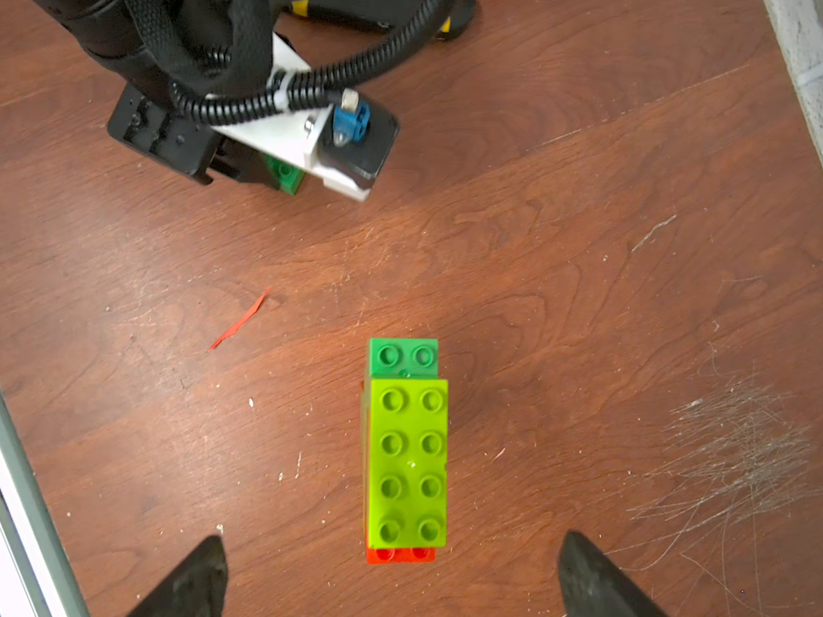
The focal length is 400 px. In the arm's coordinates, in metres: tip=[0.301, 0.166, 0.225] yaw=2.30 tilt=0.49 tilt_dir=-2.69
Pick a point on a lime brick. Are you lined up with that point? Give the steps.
Lime brick: at (405, 480)
Going straight down, the gripper lands at: (374, 470)
Offset right in the image: about 0.013 m
Offset up in the image: about -0.004 m
Image right, in the arm's axes = (cos(yaw), sin(yaw)) = (cos(2.30), sin(2.30)) = (-0.666, 0.746)
Image up, in the arm's axes = (-sin(yaw), cos(yaw)) = (-0.746, -0.666)
Move = offset right * image right + offset up * image up = 0.013 * (-0.666, 0.746) + (-0.004) * (-0.746, -0.666) = (-0.006, 0.012) m
Goal = tip + move = (0.301, 0.166) + (-0.006, 0.012) = (0.295, 0.178) m
Distance to move = sqrt((-0.006)^2 + 0.012^2) = 0.013 m
Lined up (within 0.02 m)? 0.013 < 0.02, so yes
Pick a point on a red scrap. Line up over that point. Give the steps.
Red scrap: at (252, 311)
Going straight down, the gripper lands at: (374, 470)
Offset right in the image: about -0.079 m
Offset up in the image: about 0.066 m
Image right, in the arm's axes = (cos(yaw), sin(yaw)) = (cos(2.30), sin(2.30)) = (-0.666, 0.746)
Image up, in the arm's axes = (-sin(yaw), cos(yaw)) = (-0.746, -0.666)
Move = offset right * image right + offset up * image up = -0.079 * (-0.666, 0.746) + 0.066 * (-0.746, -0.666) = (0.003, -0.103) m
Goal = tip + move = (0.301, 0.166) + (0.003, -0.103) = (0.304, 0.063) m
Distance to move = sqrt(0.003^2 + (-0.103)^2) = 0.103 m
Lined up before the move (within 0.02 m)? 0.103 >= 0.02, so no
